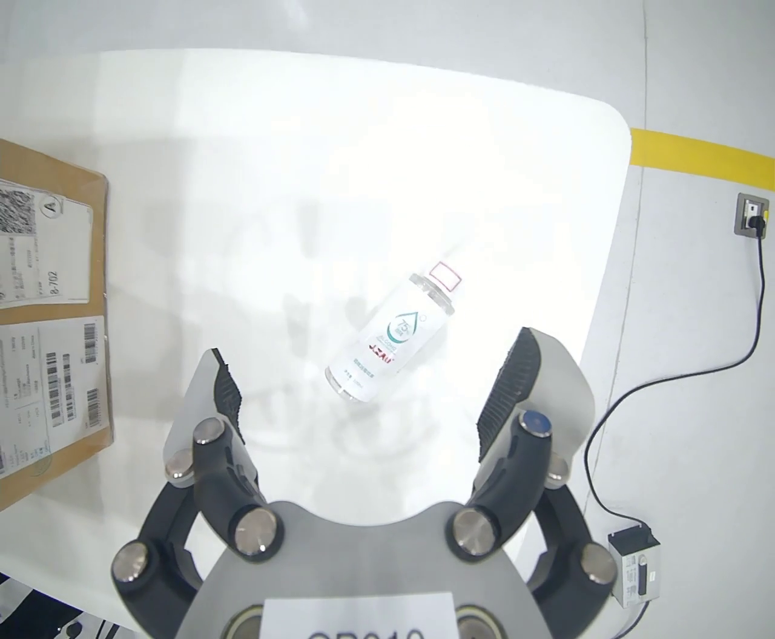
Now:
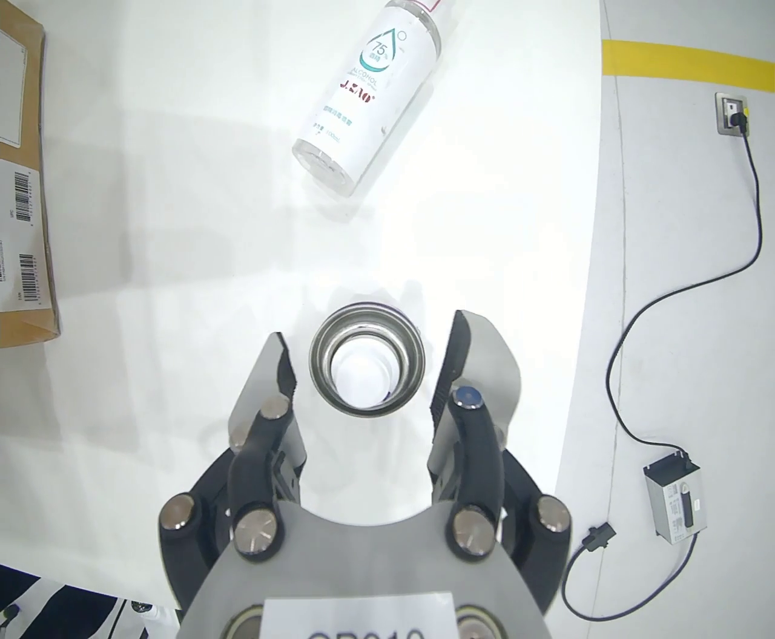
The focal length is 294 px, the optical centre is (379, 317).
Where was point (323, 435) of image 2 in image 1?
hidden
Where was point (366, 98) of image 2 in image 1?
[387, 360]
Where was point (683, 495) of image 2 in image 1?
[640, 566]
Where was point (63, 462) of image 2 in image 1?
[106, 534]
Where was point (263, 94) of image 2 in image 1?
[305, 297]
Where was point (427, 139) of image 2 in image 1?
[434, 356]
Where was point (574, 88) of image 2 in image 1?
[566, 328]
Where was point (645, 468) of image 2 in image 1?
[610, 535]
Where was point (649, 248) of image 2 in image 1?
[647, 335]
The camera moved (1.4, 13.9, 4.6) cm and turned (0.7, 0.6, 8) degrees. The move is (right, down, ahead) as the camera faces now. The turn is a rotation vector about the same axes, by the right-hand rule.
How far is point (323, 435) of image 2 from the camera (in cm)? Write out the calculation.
In image 1: hidden, so can't triangulate
Estimated depth ≈ 20.6 cm
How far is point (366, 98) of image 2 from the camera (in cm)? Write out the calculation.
In image 1: (387, 360)
Lens distortion: too large to triangulate
Estimated depth ≈ 14.1 cm
